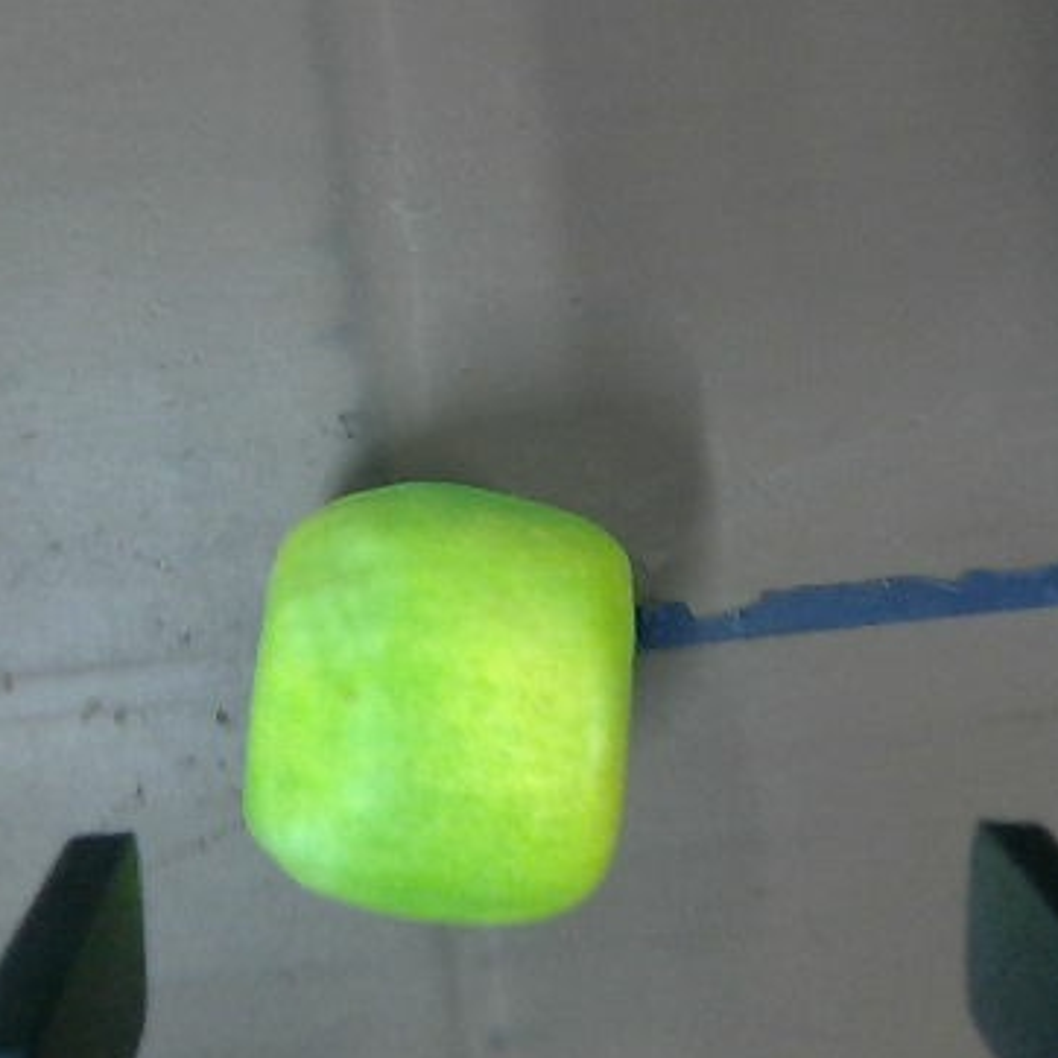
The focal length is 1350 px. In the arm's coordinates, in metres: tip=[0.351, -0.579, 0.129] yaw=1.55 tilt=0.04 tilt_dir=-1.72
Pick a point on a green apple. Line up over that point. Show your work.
Green apple: pixel (436, 735)
Spot straight below the gripper: (536, 684)
Offset right in the picture ≈ -0.017 m
Offset up in the picture ≈ -0.008 m
Picture right, in the arm's axes = (cos(yaw), sin(yaw)) = (cos(1.55), sin(1.55)) = (0.021, 1.000)
Picture up, in the arm's axes = (-sin(yaw), cos(yaw)) = (-1.000, 0.021)
Move = offset right × picture right + offset up × picture up = -0.017 × (0.021, 1.000) + (-0.008) × (-1.000, 0.021) = (0.008, -0.017) m
Goal = tip + move = (0.351, -0.579) + (0.008, -0.017) = (0.359, -0.596) m
Distance to move = √(0.008² + (-0.017)²) = 0.019 m
Lined up to begin with (within 0.02 m)? 0.019 < 0.02, so yes
